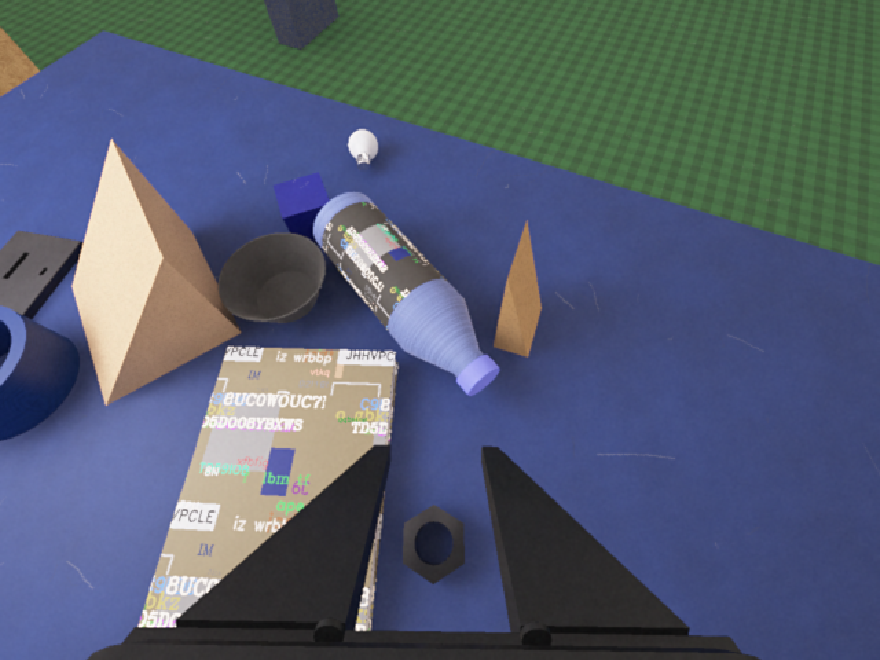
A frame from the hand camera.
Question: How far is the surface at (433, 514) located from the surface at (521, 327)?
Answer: 143 mm

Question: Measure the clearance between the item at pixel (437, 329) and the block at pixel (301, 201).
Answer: 15 mm

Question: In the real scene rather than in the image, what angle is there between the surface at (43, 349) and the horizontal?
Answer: 90 deg

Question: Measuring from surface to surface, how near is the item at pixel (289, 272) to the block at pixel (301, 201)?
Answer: 10 mm

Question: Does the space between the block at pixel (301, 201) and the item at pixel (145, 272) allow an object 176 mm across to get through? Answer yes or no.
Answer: no

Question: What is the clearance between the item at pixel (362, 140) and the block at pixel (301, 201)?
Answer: 47 mm

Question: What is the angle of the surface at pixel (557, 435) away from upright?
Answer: 90 deg

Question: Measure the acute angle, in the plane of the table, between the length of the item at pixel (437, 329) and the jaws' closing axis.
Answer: 52 deg

